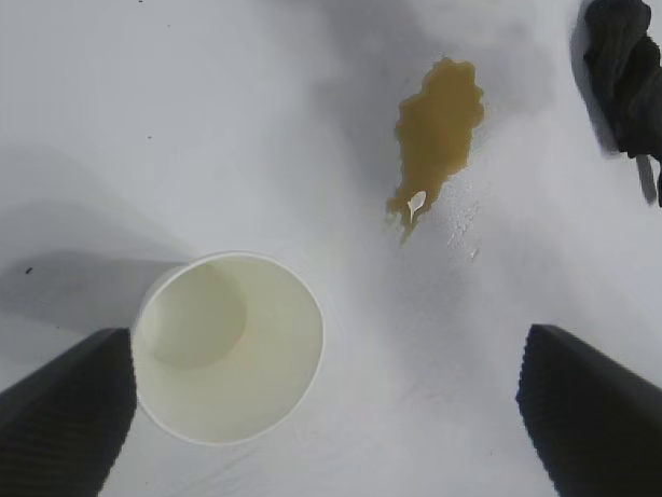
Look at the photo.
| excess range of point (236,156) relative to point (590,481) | 18 cm. |
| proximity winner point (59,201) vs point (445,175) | Point (59,201). |
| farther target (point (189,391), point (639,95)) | Point (639,95). |
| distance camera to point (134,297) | 26 cm. |
